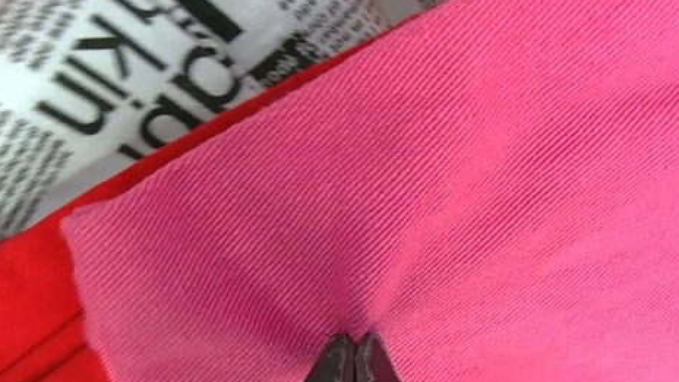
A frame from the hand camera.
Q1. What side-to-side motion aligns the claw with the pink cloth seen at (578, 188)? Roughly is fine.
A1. Around 2 in to the right.

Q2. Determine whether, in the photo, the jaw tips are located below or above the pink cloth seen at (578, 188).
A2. The jaw tips appear below the pink cloth seen at (578, 188) in the photo.

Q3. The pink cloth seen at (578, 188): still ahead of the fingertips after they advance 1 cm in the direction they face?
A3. yep

